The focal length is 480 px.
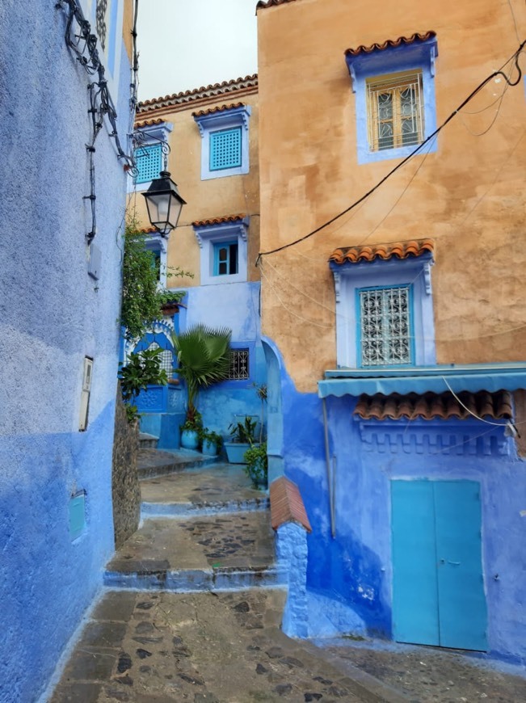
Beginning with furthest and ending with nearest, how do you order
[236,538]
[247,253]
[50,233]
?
1. [247,253]
2. [236,538]
3. [50,233]

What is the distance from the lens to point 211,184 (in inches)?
582

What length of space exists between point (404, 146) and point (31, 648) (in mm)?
8590

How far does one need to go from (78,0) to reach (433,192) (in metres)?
5.96

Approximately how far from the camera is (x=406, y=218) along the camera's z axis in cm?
816

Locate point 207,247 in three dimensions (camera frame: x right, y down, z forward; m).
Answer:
(-1.69, -3.15, 14.52)

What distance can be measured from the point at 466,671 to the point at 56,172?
7729mm

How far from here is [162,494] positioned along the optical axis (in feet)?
26.9

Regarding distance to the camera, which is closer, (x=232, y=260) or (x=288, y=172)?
(x=288, y=172)

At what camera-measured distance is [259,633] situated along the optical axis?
4816 mm

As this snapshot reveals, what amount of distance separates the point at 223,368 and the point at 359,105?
7.53 meters

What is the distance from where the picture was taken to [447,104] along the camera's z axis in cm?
816

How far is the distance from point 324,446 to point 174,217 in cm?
432

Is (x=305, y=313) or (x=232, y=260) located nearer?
(x=305, y=313)

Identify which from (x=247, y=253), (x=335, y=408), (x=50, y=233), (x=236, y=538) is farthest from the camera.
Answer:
(x=247, y=253)

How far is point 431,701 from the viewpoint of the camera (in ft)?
18.0

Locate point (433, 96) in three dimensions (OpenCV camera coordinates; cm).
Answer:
(294, -439, 825)

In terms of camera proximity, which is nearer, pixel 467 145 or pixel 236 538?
pixel 236 538

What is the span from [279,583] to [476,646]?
3.51 m

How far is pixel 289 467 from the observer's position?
322 inches

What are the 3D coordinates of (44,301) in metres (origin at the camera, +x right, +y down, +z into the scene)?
(-1.74, -0.40, 3.81)

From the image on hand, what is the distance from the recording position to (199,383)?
13547 millimetres

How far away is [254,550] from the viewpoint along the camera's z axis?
6227 millimetres
